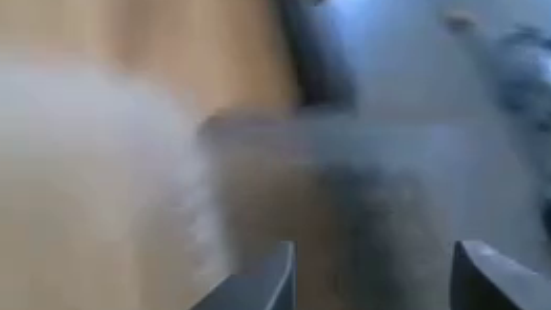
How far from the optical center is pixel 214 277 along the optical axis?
20.2cm

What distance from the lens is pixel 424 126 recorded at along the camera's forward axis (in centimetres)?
29.2

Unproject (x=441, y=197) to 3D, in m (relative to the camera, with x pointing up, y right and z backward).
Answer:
(-0.019, 0.074, -0.300)

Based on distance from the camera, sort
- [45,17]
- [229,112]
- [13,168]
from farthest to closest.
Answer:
[229,112] > [45,17] > [13,168]

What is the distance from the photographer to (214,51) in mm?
307

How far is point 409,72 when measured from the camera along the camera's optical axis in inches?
98.71

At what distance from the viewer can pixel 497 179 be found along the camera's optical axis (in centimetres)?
257.2

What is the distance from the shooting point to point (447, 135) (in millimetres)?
299

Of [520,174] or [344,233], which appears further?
[520,174]

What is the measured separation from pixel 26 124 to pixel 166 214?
51 millimetres

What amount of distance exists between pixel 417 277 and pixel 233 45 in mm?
135

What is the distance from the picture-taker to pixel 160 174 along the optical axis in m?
0.222

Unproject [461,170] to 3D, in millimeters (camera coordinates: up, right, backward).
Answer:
(-7, 84, -301)

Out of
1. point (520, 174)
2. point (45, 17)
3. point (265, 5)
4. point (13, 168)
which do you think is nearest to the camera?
point (13, 168)

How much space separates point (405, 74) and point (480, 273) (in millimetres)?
2460

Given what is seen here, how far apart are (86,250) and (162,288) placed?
26 millimetres

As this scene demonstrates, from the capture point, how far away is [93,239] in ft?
0.697

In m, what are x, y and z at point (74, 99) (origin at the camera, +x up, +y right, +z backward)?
(0.017, -0.060, -0.205)

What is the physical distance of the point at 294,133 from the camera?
26.1 centimetres

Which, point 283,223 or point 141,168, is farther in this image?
point 283,223

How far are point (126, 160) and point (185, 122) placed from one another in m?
0.026

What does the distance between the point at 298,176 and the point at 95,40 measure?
94 mm

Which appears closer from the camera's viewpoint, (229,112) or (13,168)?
(13,168)
